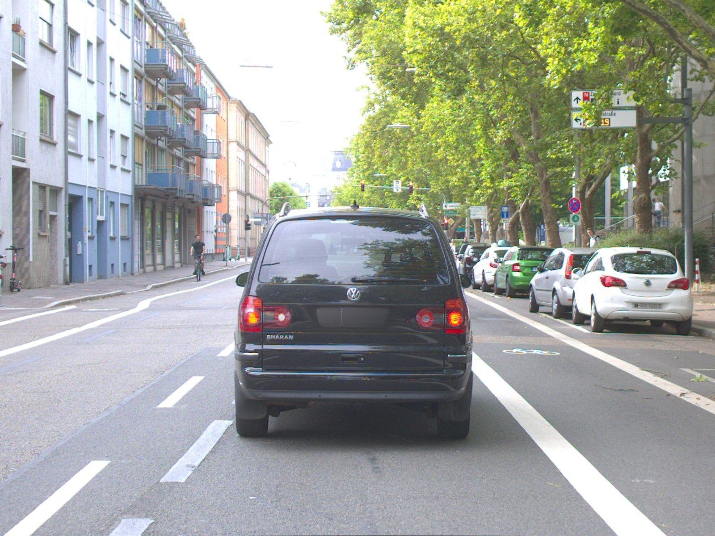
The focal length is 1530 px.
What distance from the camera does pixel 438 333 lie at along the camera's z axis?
10.3 meters

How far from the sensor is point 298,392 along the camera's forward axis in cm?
1024

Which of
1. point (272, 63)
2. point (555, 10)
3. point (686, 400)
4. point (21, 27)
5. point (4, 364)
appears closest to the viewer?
point (686, 400)

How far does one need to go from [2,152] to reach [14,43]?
3.41 metres

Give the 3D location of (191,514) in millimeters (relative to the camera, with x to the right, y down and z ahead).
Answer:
(-918, 1352, 8453)

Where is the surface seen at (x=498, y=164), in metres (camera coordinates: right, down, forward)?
(7.34, -5.35, 79.28)

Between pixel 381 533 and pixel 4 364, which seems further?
pixel 4 364

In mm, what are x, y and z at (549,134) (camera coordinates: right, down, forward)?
(8397, -5810, 66809)

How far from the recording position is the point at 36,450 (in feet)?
35.4

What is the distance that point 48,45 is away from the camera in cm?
4509

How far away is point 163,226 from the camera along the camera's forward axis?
2880 inches

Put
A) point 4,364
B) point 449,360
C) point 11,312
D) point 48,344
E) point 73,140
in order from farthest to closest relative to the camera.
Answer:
point 73,140 → point 11,312 → point 48,344 → point 4,364 → point 449,360

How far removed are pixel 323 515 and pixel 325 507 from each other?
0.28 m

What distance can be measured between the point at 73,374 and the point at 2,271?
22218 mm

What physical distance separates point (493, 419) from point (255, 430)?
284cm

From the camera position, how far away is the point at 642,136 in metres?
48.1

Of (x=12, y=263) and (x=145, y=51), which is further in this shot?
(x=145, y=51)

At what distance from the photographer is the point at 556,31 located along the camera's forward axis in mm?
39862

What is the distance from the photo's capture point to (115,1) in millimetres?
58302

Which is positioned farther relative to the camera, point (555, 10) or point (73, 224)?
point (73, 224)

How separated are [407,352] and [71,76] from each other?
39.9 m

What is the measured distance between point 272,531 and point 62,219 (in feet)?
132

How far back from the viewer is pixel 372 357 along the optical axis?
10.3 meters
